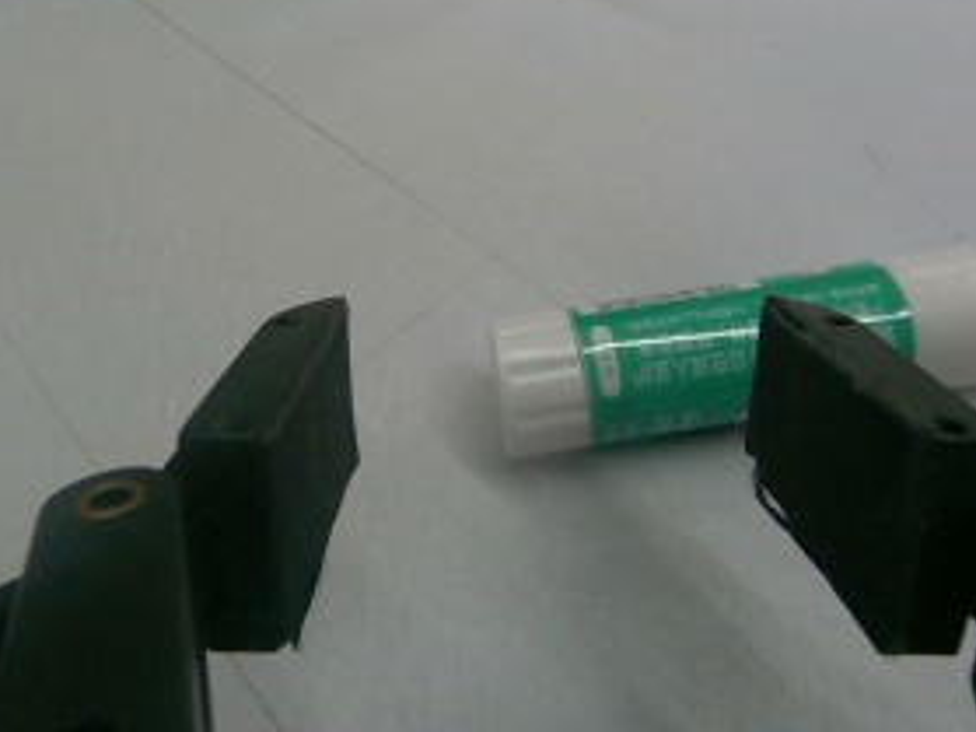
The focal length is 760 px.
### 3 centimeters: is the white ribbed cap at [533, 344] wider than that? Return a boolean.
false

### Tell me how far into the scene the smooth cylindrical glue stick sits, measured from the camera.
13 centimeters

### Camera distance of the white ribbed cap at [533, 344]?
13 centimeters

